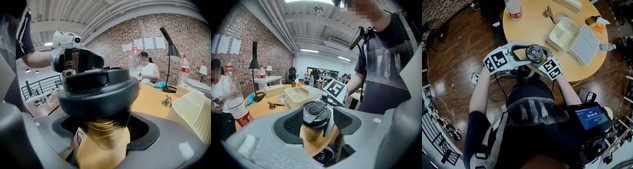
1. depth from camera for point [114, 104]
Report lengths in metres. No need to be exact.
The scene depth at point [114, 104] is 0.05 m.
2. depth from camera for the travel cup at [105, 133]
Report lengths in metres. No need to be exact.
The scene depth at the travel cup at [105, 133] is 0.06 m.
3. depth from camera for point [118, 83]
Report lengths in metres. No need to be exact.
The scene depth at point [118, 83] is 0.05 m.
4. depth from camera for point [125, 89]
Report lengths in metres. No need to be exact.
The scene depth at point [125, 89] is 0.05 m.
